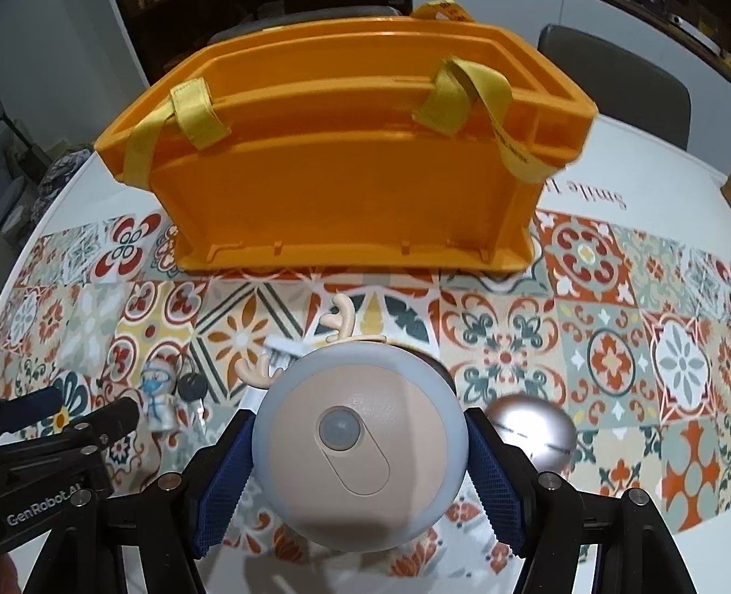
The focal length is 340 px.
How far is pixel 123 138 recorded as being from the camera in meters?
0.138

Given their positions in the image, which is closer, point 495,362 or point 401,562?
point 401,562

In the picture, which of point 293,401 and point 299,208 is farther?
point 299,208

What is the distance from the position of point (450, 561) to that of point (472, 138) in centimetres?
22.8

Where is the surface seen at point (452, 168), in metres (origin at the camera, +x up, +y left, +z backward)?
(0.071, -0.047, -0.170)

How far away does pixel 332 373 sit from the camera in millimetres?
98

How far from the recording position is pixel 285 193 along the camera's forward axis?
0.646 feet

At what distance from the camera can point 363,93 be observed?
0.130 metres

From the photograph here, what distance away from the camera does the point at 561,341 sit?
8.34 inches

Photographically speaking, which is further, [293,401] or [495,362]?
[495,362]

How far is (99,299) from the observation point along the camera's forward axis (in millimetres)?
264

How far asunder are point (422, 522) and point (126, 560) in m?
0.235

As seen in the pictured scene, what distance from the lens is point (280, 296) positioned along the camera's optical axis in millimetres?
246

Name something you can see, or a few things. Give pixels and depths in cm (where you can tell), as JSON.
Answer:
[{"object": "chair", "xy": [620, 84]}, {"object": "round blue-and-beige reindeer night light", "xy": [360, 443], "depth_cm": 8.8}]

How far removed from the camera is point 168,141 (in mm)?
147

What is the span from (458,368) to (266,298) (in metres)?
0.147

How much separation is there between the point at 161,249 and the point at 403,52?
29.4 centimetres

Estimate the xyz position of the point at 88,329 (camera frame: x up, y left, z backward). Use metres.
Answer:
(-0.024, 0.271, -0.246)
